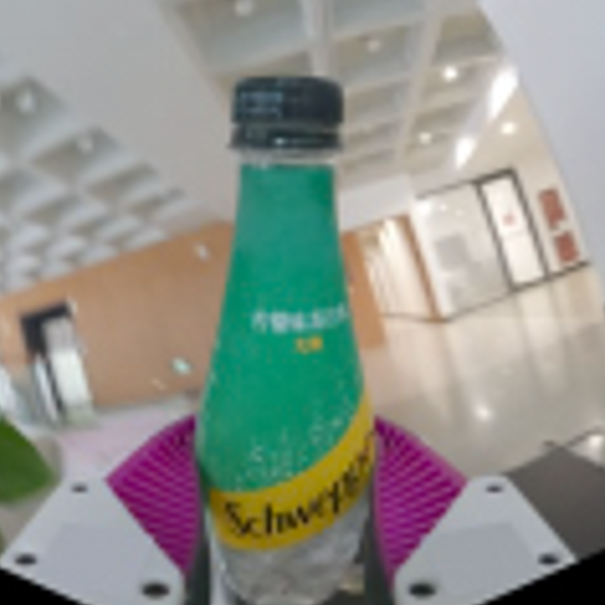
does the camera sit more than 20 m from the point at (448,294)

no

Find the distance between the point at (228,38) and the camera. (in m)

3.33

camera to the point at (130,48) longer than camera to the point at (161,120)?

no

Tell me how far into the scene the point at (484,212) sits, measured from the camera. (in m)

7.69

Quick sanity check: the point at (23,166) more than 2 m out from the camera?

yes

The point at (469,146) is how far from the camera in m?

6.62

